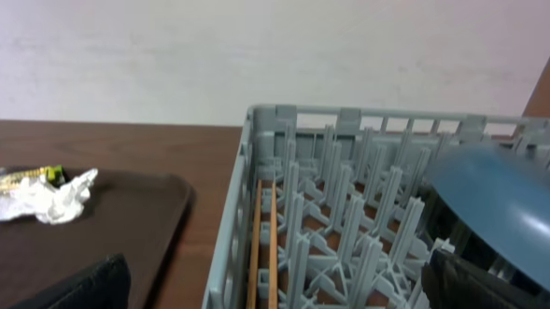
**Question:** Could you tell me how far to the left or right the white tissue seen at (43, 201) is from the fingers (m)?
**Answer:** 0.265 meters to the left

**Question:** Is the gripper going to be short of the white tissue seen at (43, 201) even after moving 0.092 meters in the direction it points? Yes or no?
**Answer:** Yes

